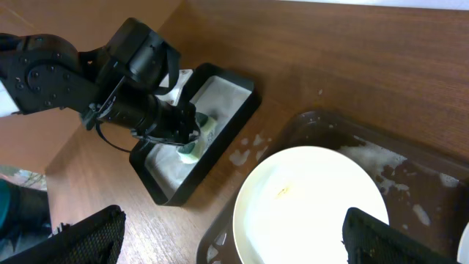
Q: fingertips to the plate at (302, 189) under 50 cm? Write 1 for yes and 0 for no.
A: 1
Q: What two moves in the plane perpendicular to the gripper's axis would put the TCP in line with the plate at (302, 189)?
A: 9.3 cm to the right / 13.4 cm down
